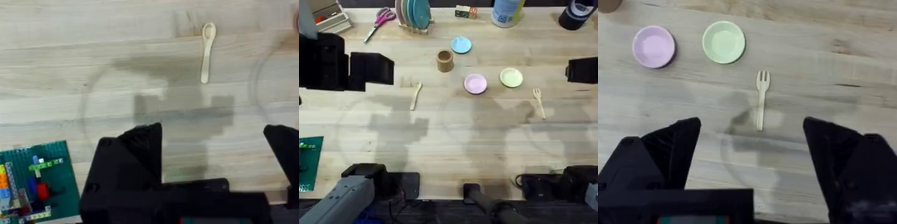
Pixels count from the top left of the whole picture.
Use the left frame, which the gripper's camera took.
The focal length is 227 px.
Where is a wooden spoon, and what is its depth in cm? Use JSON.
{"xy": [207, 52], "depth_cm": 42.8}
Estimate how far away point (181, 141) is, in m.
0.46
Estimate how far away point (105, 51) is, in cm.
42.3
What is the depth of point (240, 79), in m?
0.44
